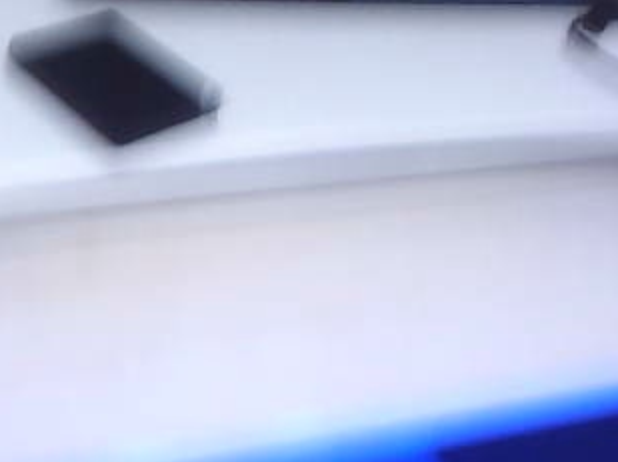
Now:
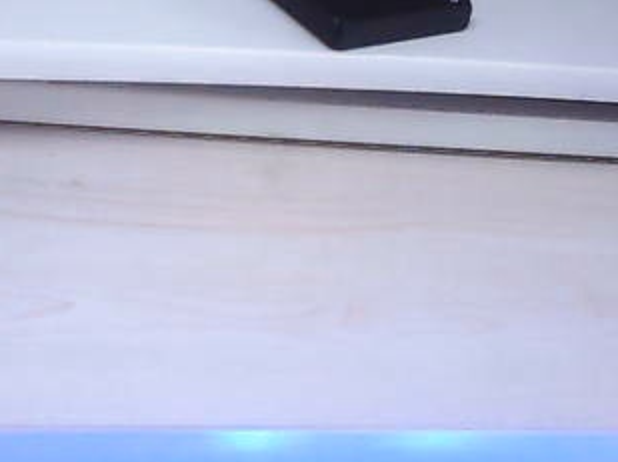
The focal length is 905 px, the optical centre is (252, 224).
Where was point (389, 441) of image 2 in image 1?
[175, 437]
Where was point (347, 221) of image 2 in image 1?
[145, 272]
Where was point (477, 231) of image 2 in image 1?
[243, 264]
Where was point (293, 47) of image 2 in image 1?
[84, 152]
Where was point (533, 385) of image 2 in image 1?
[277, 379]
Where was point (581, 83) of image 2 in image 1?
[306, 143]
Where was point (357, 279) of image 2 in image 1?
[152, 319]
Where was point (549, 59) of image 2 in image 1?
[281, 128]
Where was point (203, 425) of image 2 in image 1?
[42, 450]
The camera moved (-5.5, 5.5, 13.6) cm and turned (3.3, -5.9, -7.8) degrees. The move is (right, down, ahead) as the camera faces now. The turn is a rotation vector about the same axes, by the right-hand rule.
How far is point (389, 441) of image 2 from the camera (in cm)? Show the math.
Match in image 1: (175, 437)
Lens distortion: small
Without the rotation = (175, 437) rotated by (-3.3, 5.9, 7.8) degrees = (236, 485)
Shift in x = 236 - 389 = -153 px
Pixels from centre = 236 - 252 = -16 px
Depth = (focal length * move right - pixels from centre * move ahead) / shift = (905 * (-5.5) - (-16) * 13.6) / (-153) = (-4977.5 - (-217.6)) / (-153) = -4759.9 / (-153) = 31.1 cm
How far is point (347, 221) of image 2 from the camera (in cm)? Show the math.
Match in image 1: (145, 272)
Lens distortion: small
Without the rotation = (145, 272) rotated by (-3.3, 5.9, 7.8) degrees = (229, 315)
Shift in x = 229 - 347 = -118 px
Pixels from centre = 229 - 252 = -23 px
Depth = (focal length * move right - pixels from centre * move ahead) / shift = (905 * (-5.5) - (-23) * 13.6) / (-118) = (-4977.5 - (-312.8)) / (-118) = -4664.7 / (-118) = 39.5 cm
